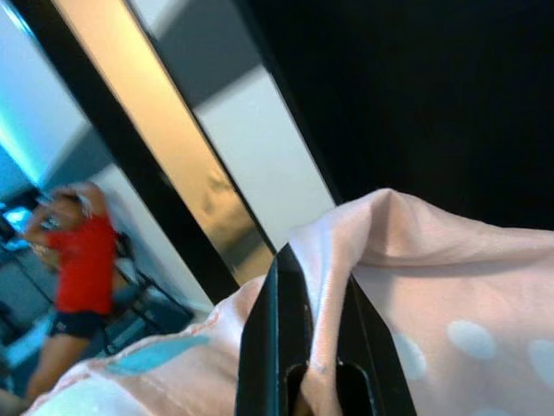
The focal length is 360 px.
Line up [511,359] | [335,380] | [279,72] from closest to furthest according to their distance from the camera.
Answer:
[335,380]
[511,359]
[279,72]

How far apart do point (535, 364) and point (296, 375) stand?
0.249 ft

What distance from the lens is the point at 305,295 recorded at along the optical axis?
78 mm

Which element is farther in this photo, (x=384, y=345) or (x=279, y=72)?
(x=279, y=72)

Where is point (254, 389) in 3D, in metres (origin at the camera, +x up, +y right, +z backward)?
(-0.032, -0.004, -0.062)

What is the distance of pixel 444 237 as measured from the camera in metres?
0.102

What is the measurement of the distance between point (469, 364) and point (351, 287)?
0.050 m

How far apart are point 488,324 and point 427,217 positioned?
38 mm

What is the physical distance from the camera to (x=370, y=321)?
2.93 inches

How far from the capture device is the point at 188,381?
8.9cm

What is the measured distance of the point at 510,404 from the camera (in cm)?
9.6

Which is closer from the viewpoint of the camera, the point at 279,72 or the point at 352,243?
the point at 352,243

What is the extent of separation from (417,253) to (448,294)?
1.9 cm

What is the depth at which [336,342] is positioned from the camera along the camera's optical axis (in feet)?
0.225

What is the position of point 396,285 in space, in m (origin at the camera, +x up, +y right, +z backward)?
(-0.024, 0.037, -0.112)

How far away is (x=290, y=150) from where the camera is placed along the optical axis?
82.6 centimetres

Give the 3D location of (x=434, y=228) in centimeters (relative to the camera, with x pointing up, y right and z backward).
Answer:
(-0.6, 4.4, -10.1)

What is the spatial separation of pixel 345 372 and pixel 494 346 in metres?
0.061

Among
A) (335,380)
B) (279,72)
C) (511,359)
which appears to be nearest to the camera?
(335,380)

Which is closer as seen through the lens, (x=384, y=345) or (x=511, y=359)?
(x=384, y=345)

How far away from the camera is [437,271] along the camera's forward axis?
112 millimetres

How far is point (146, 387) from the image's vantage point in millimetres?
89
